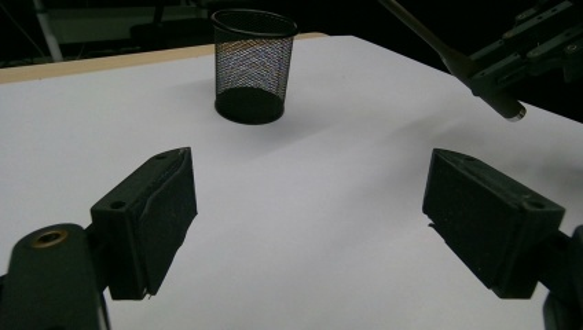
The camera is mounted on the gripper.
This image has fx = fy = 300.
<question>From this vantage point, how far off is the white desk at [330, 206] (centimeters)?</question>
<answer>Estimated at 25.1 cm.</answer>
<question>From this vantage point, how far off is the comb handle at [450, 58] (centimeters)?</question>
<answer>Estimated at 25.5 cm.</answer>
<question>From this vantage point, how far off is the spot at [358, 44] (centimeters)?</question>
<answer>Estimated at 64.8 cm.</answer>
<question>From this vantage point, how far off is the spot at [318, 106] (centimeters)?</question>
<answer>Estimated at 39.0 cm.</answer>
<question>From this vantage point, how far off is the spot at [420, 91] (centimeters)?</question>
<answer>Estimated at 48.3 cm.</answer>
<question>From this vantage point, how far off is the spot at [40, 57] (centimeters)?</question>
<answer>Estimated at 152.7 cm.</answer>
